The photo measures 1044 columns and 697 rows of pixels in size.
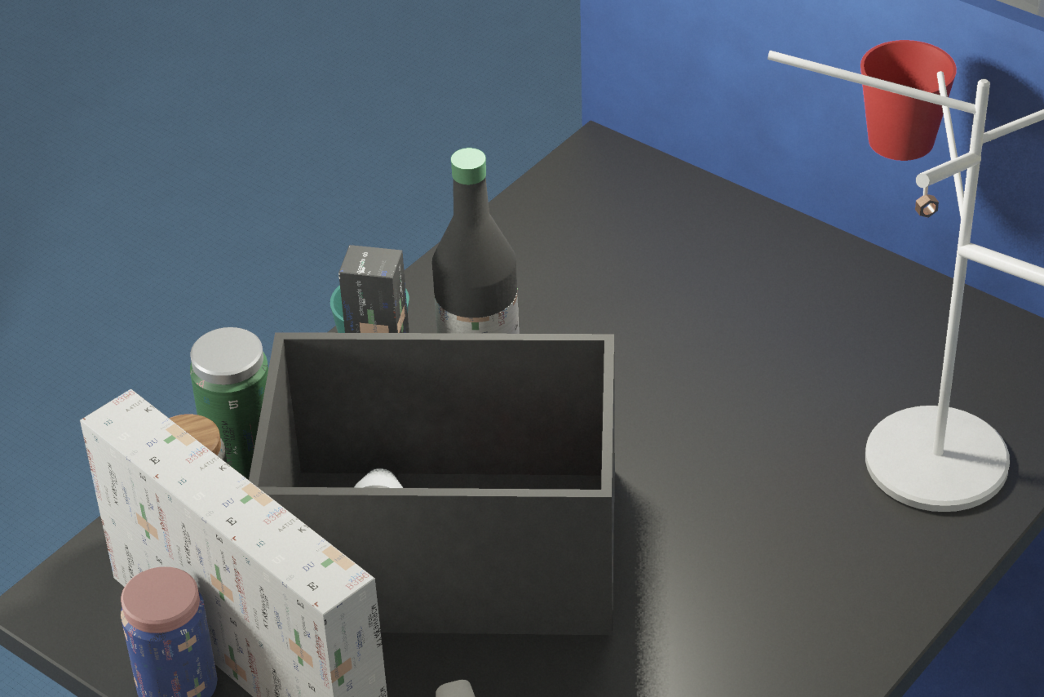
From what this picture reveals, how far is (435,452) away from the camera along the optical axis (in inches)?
84.68

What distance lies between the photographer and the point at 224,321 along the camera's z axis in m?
3.589

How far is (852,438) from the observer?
2.192 meters

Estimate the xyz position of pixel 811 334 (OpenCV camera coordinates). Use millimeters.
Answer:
(285, -14, 2303)

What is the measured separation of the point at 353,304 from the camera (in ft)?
6.892

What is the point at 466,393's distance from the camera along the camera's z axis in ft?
6.889

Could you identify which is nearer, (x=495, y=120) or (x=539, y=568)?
(x=539, y=568)

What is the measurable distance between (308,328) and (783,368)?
4.685ft

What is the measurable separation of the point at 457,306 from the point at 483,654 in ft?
1.037

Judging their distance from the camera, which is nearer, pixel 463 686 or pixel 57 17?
pixel 463 686

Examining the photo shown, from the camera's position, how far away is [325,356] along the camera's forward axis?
2.076 metres

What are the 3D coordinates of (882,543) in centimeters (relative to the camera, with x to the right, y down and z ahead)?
(32.2, 17.4, 209.2)

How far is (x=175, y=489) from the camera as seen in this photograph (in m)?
1.892

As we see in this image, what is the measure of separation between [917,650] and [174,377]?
174.2 cm

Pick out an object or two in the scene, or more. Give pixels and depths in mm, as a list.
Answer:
- jar [168,635]: 1901 mm
- cup [900,114]: 2100 mm

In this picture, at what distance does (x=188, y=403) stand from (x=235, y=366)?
1.393m

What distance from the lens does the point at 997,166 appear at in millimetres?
2240

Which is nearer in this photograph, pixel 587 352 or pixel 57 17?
pixel 587 352
